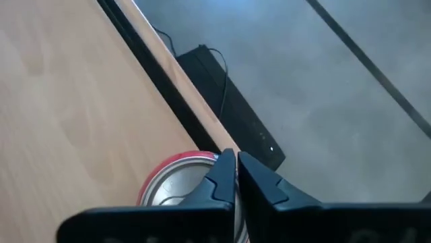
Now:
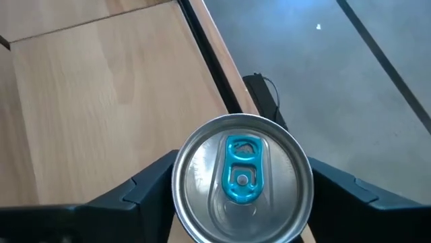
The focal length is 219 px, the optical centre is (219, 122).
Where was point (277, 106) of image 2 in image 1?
[226, 72]
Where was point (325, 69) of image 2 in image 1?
[274, 34]
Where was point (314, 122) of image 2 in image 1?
[272, 86]
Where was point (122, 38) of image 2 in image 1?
[19, 12]
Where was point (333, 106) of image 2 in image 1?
[287, 67]
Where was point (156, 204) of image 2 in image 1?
on the gripper
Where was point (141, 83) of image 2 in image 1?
[49, 53]
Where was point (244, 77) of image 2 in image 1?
[189, 52]
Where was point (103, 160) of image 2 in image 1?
[22, 131]
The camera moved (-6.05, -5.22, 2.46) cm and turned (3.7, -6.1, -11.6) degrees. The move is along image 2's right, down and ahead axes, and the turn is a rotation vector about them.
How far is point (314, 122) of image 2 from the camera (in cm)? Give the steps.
Same point in image 1: (272, 86)
Lens distortion: small
Corrected for the turn = (272, 86) rotated by (-3.7, 6.1, 11.6) degrees = (302, 113)
Disparity in x = 302 - 314 = -12 px
Pixels from centre = 302 - 219 = 83 px
Depth = (focal length · move right - pixels from centre · move ahead) / disparity = (219 · (-6.05) - 83 · 2.46) / (-12) = (-1324.95 - 204.18) / (-12) = -1529.13 / (-12) = 127.4 cm
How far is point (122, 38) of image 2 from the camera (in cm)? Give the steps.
Same point in image 1: (19, 12)
Lens distortion: small
Corrected for the turn = (19, 12) rotated by (-3.7, 6.1, 11.6) degrees = (85, 6)
Disparity in x = 85 - 122 = -37 px
Pixels from centre = 85 - 219 = -134 px
Depth = (focal length · move right - pixels from centre · move ahead) / disparity = (219 · (-6.05) - (-134) · 2.46) / (-37) = (-1324.95 - (-329.64)) / (-37) = -995.31 / (-37) = 26.9 cm
